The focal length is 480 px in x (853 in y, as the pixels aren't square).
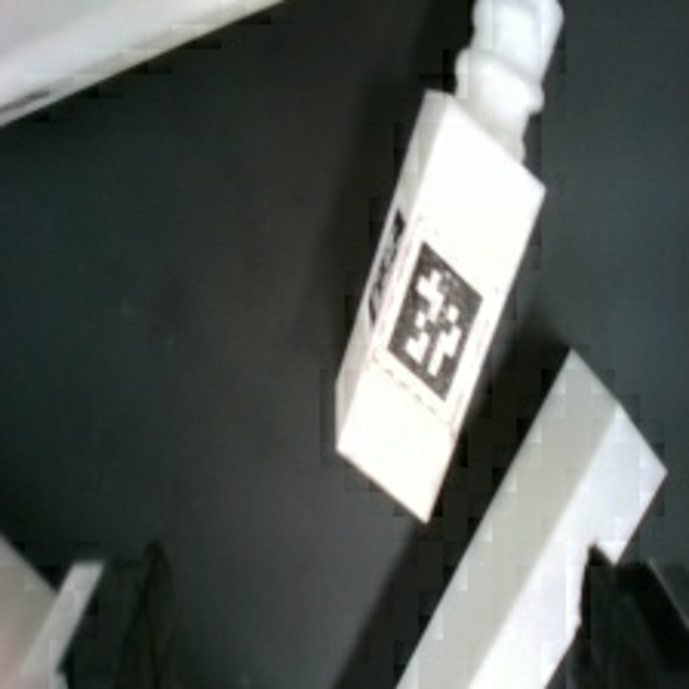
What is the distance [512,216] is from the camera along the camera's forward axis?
12.9cm

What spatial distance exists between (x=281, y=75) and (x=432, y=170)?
0.171 ft

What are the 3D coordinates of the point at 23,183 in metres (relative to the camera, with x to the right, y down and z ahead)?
(-0.101, -0.027, 0.151)

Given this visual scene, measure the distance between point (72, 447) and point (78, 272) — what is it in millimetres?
35

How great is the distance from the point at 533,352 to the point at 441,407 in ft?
0.16

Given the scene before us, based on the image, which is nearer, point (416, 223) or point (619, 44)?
point (416, 223)

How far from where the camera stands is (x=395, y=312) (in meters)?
0.13

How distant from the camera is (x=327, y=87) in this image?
15.0 centimetres

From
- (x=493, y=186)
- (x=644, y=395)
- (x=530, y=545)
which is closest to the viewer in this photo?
(x=493, y=186)

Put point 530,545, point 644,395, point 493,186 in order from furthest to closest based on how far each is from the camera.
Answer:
point 644,395 → point 530,545 → point 493,186

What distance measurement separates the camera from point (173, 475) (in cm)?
16.8

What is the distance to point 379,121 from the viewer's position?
15.2cm

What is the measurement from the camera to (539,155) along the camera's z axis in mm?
156

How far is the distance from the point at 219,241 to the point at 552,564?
11.6cm

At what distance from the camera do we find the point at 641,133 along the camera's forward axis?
15.7 cm

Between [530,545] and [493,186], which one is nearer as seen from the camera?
[493,186]

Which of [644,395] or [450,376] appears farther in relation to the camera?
[644,395]

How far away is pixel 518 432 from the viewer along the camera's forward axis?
0.561 ft

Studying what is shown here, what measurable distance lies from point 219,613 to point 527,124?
142 mm

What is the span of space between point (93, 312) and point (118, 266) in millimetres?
12

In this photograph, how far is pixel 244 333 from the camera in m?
0.16

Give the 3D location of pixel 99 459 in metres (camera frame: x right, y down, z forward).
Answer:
(-0.085, 0.023, 0.166)

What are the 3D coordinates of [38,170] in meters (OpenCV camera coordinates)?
(-0.096, -0.029, 0.150)
